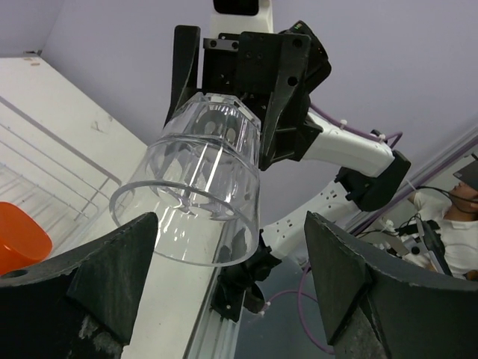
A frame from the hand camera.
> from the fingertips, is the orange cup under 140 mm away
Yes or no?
no
